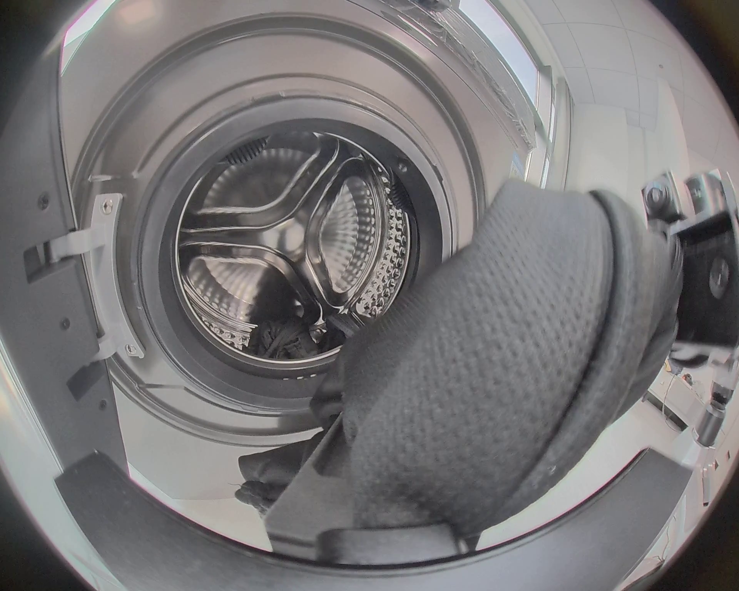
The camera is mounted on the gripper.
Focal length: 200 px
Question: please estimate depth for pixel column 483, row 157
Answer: 19.5 centimeters

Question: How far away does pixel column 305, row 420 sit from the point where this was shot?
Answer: 23.4 centimeters

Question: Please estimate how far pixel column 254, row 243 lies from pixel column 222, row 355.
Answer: 25.7 centimeters

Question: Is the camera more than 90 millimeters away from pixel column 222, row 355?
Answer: yes

